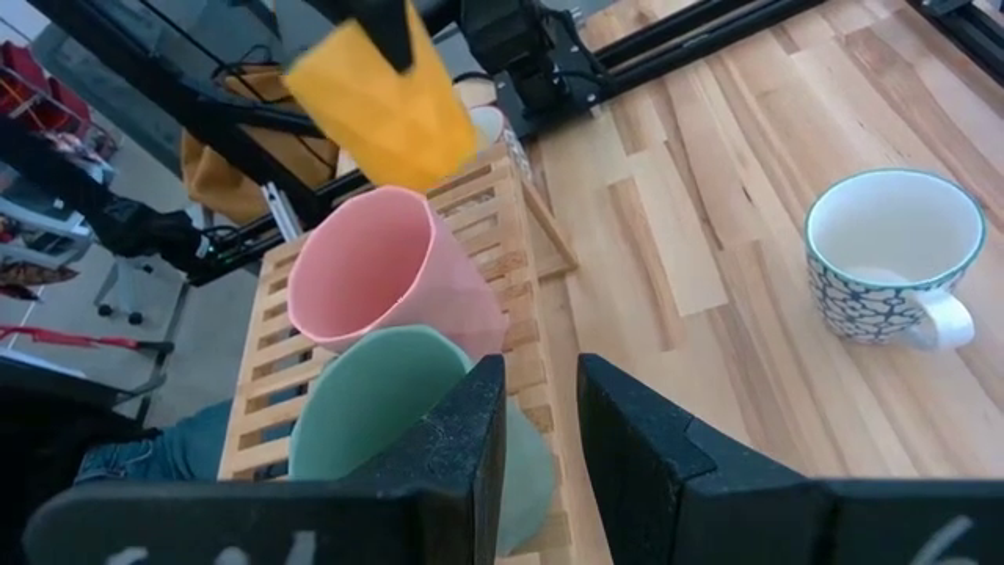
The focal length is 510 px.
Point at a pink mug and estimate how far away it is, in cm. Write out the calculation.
Location: (385, 273)
Opposite edges: (295, 265), (482, 277)
Size in pixels = √((482 − 295)² + (277 − 265)²) = 187 px
Physical size ≈ 9.8 cm
Depth = focal length × physical size / size in pixels = 510 × 9.8 / 187 = 26.7 cm
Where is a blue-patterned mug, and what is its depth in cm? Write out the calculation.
Location: (894, 222)
Opposite edges: (883, 343), (901, 170)
Size in pixels = √((901 − 883)² + (343 − 170)²) = 174 px
Physical size ≈ 11.4 cm
Depth = focal length × physical size / size in pixels = 510 × 11.4 / 174 = 33.4 cm
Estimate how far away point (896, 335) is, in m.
0.327
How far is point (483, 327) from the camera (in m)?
0.271
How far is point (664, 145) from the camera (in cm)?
54.0
